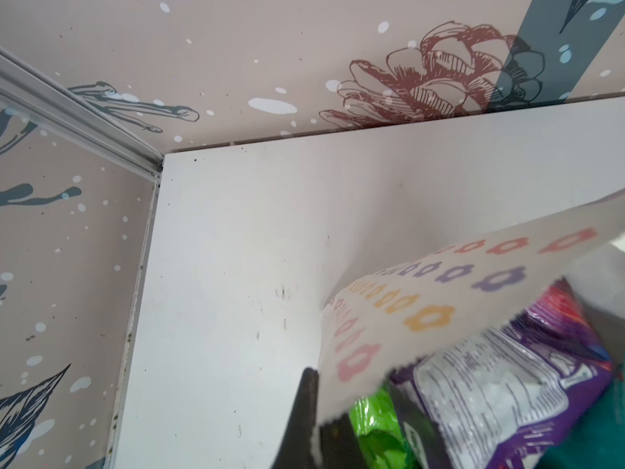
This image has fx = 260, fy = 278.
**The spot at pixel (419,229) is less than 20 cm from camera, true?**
Nope.

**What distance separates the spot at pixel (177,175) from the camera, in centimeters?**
~45 cm.

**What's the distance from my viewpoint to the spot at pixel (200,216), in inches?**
~16 in.

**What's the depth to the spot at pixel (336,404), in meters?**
~0.07 m.

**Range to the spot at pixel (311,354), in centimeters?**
~33 cm.

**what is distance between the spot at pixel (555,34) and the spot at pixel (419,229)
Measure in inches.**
~9 in.

